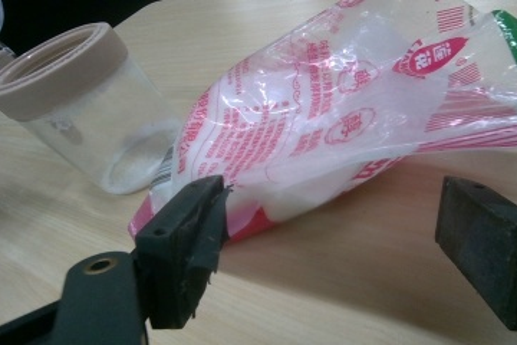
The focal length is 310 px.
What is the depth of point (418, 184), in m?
0.158
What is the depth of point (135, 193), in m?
0.226
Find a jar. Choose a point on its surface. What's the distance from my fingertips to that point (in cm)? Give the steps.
Where the fingertips would meet: pixel (327, 190), depth ≈ 11.2 cm
Jar: pixel (85, 101), depth ≈ 17.8 cm
Ahead = object depth - fingertip depth = 17.8 - 11.2 = 6.6 cm
Right of the fingertips ≈ -13.3 cm
Down from the fingertips ≈ -4.7 cm
Distance = √(ahead² + right² + down²) = √(6.6² + (-13.3)² + (-4.7)²) = 15.6 cm
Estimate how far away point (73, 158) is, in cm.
20.2
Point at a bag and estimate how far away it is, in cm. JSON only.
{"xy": [343, 122], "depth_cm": 11.9}
